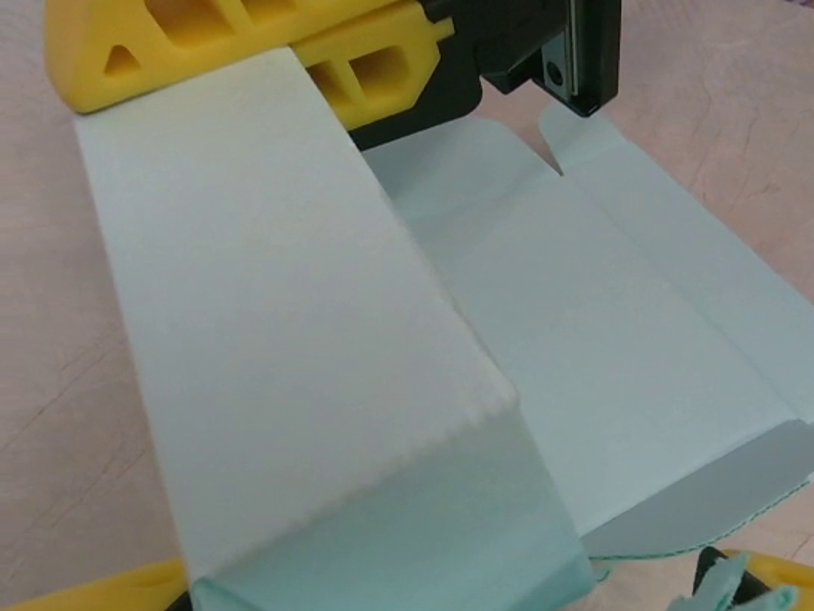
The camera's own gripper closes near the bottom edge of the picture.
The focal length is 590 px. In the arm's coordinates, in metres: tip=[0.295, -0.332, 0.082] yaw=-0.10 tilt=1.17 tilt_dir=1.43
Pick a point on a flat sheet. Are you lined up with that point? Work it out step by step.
Flat sheet: at (642, 344)
Where the gripper would land, going straight down: (474, 582)
Offset right in the picture: about 0.067 m
Offset up in the picture: about 0.109 m
Picture right, in the arm's axes = (cos(yaw), sin(yaw)) = (cos(-0.10), sin(-0.10)) = (0.995, -0.100)
Picture up, in the arm's axes = (-sin(yaw), cos(yaw)) = (0.100, 0.995)
Move = offset right * picture right + offset up * picture up = 0.067 * (0.995, -0.100) + 0.109 * (0.100, 0.995) = (0.078, 0.102) m
Target = tip + move = (0.295, -0.332) + (0.078, 0.102) = (0.373, -0.230) m
Length of the move = sqrt(0.078^2 + 0.102^2) = 0.128 m
Lined up (within 0.02 m)? 0.128 >= 0.02, so no
